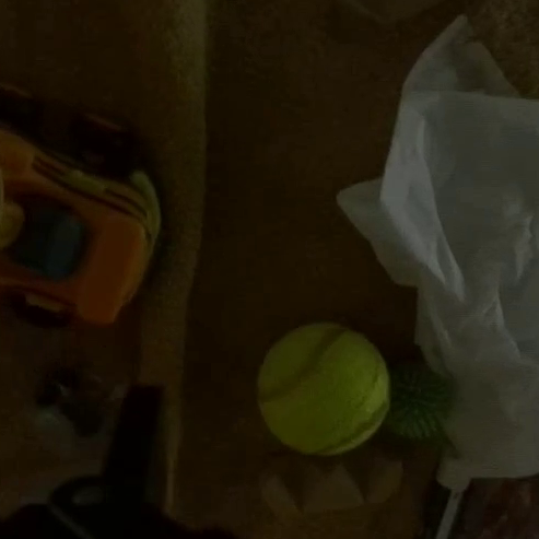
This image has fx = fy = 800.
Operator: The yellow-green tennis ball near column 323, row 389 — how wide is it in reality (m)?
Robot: 0.06 m
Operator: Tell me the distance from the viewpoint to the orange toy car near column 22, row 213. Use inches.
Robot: 13 in
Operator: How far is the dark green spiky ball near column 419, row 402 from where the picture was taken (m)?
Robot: 0.39 m
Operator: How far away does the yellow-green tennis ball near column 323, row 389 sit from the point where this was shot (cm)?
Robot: 36 cm
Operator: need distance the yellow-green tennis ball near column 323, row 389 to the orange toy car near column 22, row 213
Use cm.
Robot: 15 cm
